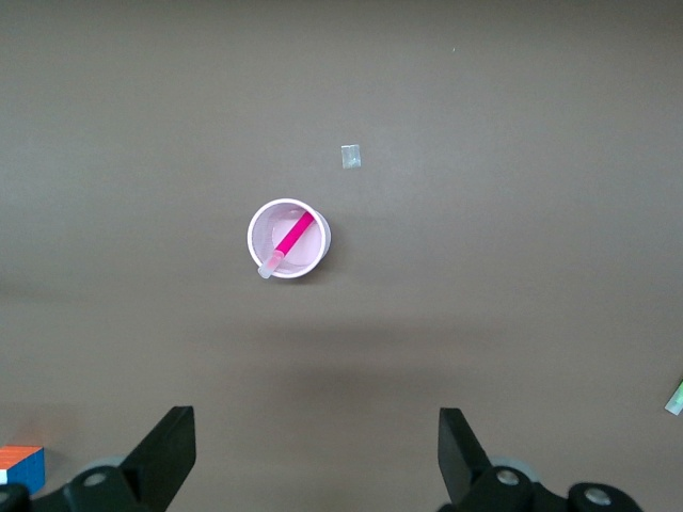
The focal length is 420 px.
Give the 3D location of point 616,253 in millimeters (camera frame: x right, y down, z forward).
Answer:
(348, -9, 526)

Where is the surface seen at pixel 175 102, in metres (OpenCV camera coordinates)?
(-0.224, -0.209, 0.543)

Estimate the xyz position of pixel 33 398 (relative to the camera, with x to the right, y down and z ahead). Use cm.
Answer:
(-45.6, 20.2, 60.1)

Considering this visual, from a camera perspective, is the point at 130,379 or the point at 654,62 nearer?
the point at 654,62

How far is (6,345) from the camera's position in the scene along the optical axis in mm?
595

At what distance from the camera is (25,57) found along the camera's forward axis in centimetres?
55.1

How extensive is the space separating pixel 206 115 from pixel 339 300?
0.301 meters

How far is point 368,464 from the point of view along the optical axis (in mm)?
577

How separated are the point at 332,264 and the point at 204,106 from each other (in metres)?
0.268

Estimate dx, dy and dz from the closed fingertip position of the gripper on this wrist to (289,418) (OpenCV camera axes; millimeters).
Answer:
(-67, 159, 413)

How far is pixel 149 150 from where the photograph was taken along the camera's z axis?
0.552 metres

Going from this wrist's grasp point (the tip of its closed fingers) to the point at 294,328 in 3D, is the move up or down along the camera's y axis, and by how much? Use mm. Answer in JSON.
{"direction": "down", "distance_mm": 30}

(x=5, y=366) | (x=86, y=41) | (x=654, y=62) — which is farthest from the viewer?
(x=5, y=366)

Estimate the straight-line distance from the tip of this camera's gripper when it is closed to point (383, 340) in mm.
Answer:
401

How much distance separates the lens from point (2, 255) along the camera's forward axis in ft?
1.908

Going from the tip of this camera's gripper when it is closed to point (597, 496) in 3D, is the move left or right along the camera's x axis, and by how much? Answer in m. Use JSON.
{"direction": "right", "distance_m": 0.069}

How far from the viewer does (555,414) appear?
55.2 centimetres

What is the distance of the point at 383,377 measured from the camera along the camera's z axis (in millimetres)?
563

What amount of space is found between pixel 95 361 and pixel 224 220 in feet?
0.922

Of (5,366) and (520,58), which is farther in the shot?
(5,366)

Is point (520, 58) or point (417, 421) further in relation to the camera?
point (417, 421)

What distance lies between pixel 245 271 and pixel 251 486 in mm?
314

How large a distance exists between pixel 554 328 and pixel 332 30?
48.0 cm

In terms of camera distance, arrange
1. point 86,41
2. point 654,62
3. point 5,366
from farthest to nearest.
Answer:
point 5,366 → point 86,41 → point 654,62

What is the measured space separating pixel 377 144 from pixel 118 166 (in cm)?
35.0

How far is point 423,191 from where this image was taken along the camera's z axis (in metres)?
0.534

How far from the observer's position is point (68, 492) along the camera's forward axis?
10.0 cm
